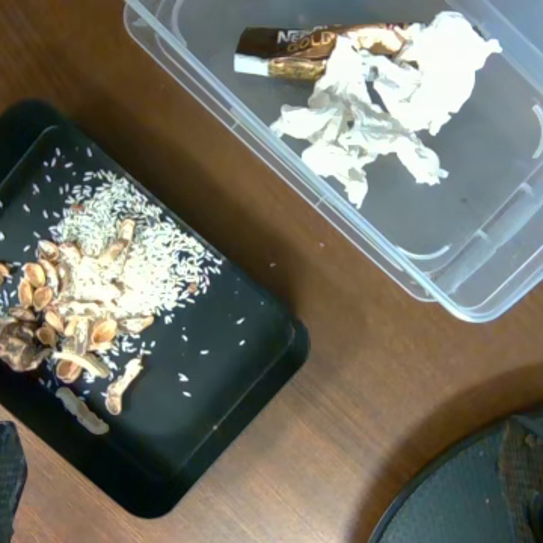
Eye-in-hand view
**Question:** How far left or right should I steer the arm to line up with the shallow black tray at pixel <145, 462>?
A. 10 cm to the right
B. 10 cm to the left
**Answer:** B

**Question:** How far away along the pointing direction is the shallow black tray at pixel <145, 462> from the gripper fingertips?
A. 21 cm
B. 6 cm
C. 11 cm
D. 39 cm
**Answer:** A

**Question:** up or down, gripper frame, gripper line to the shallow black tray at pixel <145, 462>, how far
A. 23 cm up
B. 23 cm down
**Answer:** B

